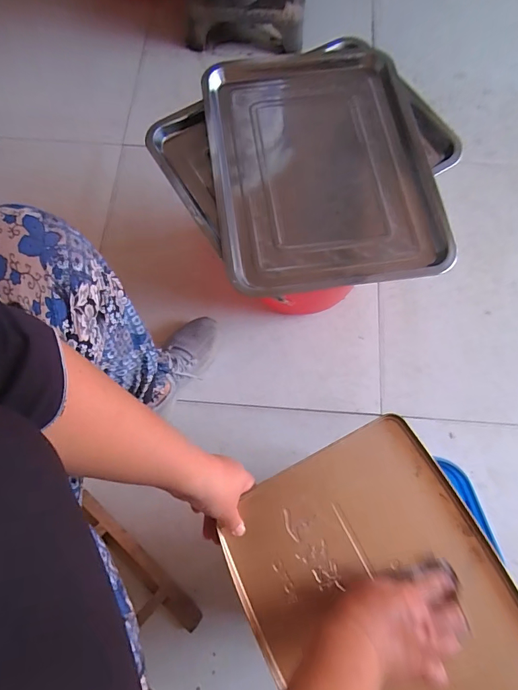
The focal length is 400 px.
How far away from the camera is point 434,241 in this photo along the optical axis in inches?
19.78

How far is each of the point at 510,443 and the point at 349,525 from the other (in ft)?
1.43

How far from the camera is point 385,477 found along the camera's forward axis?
1.622 feet

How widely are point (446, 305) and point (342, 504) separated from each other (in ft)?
1.74

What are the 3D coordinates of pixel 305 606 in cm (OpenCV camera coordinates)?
(5.3, 29.9, 45.7)

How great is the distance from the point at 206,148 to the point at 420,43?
0.78m

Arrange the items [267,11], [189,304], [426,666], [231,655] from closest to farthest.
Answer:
[426,666] < [231,655] < [189,304] < [267,11]

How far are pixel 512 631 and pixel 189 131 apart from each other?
769 millimetres

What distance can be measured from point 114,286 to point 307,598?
16.32 inches

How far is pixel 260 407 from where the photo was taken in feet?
2.50

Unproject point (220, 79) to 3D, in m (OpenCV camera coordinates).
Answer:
(-0.055, -0.386, 0.583)

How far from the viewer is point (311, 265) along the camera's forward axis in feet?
1.66

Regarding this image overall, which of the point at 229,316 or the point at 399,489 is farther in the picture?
the point at 229,316

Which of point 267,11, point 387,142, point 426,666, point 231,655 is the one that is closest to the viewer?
point 426,666

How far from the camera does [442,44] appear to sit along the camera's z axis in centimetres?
99.6

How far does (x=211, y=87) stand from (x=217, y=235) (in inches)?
9.34

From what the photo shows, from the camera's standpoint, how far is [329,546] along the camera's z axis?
477 mm

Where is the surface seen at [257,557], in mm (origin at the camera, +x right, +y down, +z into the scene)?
(-1, 251, 475)

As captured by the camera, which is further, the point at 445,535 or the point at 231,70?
the point at 231,70

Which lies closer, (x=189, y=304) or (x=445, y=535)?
(x=445, y=535)

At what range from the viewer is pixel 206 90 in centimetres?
58.8

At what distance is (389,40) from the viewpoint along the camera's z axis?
1.02 m

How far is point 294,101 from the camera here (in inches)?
23.23
